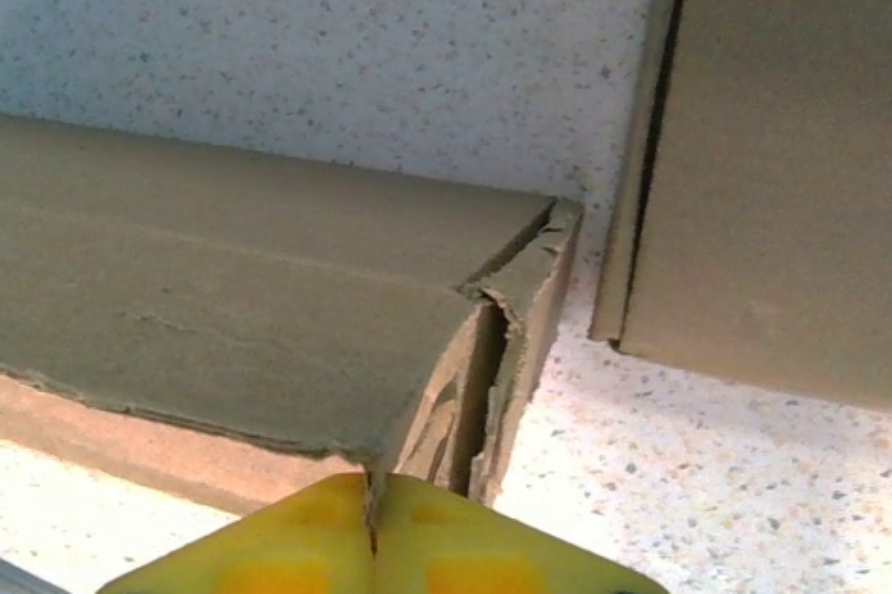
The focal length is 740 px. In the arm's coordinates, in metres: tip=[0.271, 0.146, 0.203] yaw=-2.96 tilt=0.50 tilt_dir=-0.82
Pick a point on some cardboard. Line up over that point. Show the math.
Cardboard: at (787, 242)
Going straight down, the gripper lands at: (518, 310)
Gap right in the picture ≈ 0.077 m
Gap up in the picture ≈ 0.028 m
Picture right, in the arm's axes = (cos(yaw), sin(yaw)) = (cos(-2.96), sin(-2.96)) = (-0.984, -0.181)
Picture up, in the arm's axes = (-sin(yaw), cos(yaw)) = (0.181, -0.984)
Move = gap right · picture right + gap up · picture up = 0.077 · (-0.984, -0.181) + 0.028 · (0.181, -0.984) = (-0.071, -0.041) m
Goal = tip + move = (0.271, 0.146) + (-0.071, -0.041) = (0.200, 0.105) m
Length of the move = √((-0.071)² + (-0.041)²) = 0.082 m
Lined up already (within 0.02 m)? 0.082 ≥ 0.02, so no
